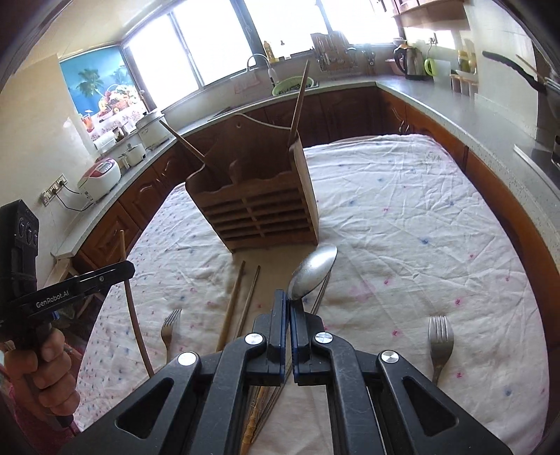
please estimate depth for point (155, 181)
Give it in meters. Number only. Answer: 1.182
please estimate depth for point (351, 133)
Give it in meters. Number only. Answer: 1.206
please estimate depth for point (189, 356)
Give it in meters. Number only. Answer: 0.065
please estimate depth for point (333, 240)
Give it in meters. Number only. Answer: 0.293
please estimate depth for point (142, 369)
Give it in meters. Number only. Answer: 0.225
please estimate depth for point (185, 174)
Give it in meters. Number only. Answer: 1.462
